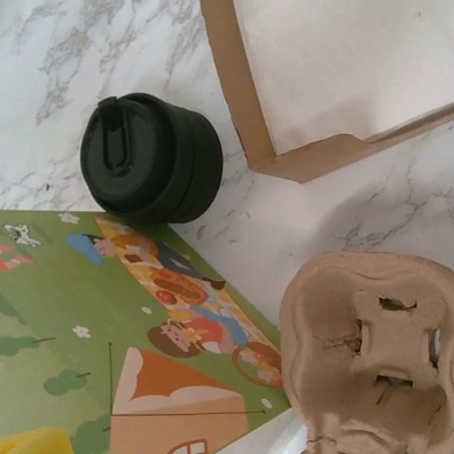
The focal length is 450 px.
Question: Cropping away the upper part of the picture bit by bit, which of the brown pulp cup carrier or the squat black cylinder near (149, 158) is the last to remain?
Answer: The brown pulp cup carrier

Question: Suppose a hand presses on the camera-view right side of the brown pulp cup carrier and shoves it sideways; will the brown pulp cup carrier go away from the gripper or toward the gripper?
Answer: Toward the gripper

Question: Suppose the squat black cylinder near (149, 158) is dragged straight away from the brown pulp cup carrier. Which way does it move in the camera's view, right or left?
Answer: Left

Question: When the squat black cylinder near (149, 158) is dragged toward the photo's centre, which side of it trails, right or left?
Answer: Left

